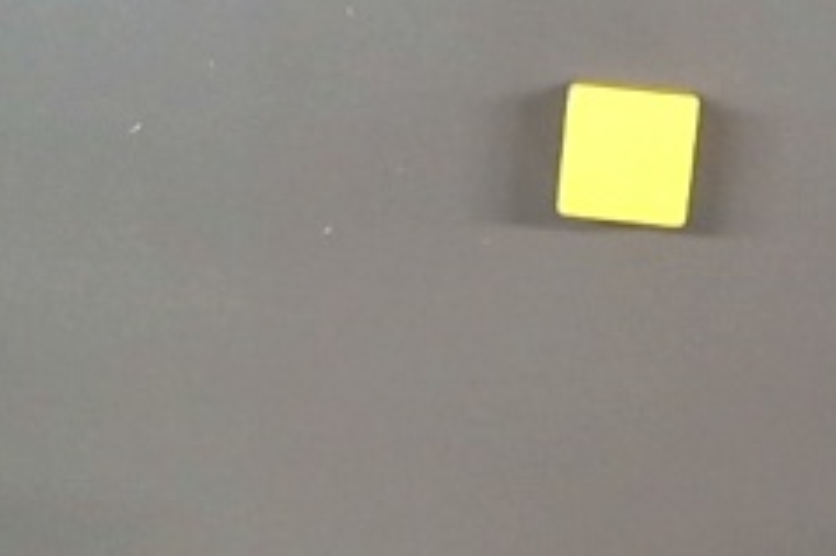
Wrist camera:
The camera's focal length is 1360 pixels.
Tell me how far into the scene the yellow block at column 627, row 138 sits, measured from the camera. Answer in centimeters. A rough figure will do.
51cm
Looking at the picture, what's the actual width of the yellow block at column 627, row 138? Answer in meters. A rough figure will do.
0.05m
